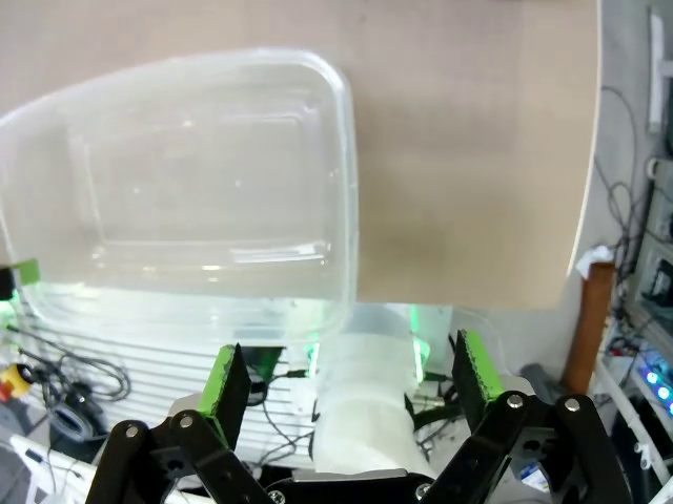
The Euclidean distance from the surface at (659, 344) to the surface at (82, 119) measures 1650 mm.
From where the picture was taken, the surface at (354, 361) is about 445 mm away.
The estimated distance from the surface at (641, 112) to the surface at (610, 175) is 277 mm.
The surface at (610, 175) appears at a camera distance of 1070 mm.
